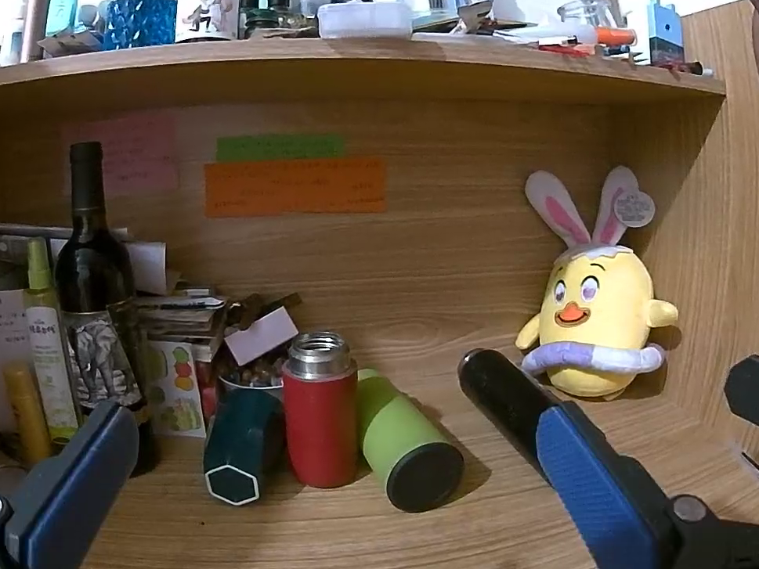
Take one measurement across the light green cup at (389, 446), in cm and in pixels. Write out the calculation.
True size ≈ 6.1 cm
Edges: (369, 466), (424, 415)
Apparent size = √((424 − 369)² + (466 − 415)²) = 75 px
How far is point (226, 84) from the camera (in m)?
0.398
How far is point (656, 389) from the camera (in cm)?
49.7
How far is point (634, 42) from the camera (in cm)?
36.6
